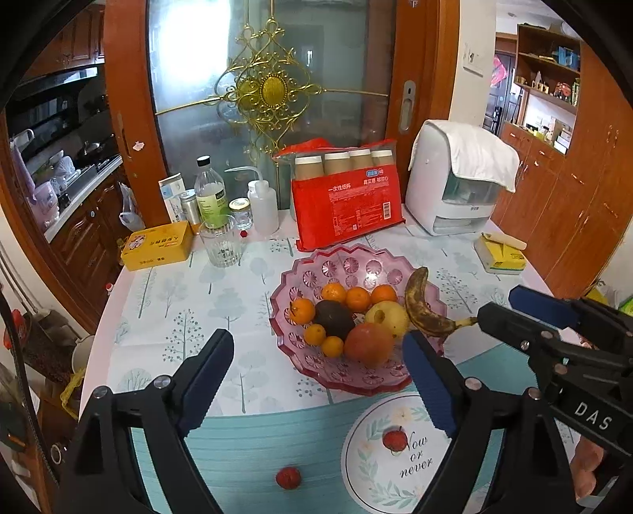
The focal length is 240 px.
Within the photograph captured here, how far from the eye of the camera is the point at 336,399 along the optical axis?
0.317m

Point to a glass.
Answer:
[220, 242]

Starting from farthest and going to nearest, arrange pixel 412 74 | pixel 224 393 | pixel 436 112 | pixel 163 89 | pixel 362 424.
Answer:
pixel 436 112
pixel 412 74
pixel 163 89
pixel 224 393
pixel 362 424

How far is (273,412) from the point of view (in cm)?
30.0

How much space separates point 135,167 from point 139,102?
0.184 metres

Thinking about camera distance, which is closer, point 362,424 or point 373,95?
point 362,424

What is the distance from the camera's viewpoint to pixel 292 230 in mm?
597

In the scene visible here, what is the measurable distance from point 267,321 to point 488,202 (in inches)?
25.08

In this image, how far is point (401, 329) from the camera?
33.5 cm

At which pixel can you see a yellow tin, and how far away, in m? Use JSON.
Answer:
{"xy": [157, 246], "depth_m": 0.479}

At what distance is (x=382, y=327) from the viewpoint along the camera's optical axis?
1.047 ft

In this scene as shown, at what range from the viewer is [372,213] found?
541 millimetres

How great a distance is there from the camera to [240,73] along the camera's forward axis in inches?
16.35

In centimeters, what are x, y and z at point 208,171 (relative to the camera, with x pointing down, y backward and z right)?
(-21.9, -48.0, -24.0)

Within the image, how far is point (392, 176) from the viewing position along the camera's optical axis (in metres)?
0.532

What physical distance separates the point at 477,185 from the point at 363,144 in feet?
1.090

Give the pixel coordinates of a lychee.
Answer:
(288, 477)

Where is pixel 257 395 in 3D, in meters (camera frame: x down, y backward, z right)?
(0.189, -0.317, -0.085)

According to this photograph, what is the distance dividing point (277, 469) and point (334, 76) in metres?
0.771

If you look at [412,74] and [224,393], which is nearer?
[224,393]
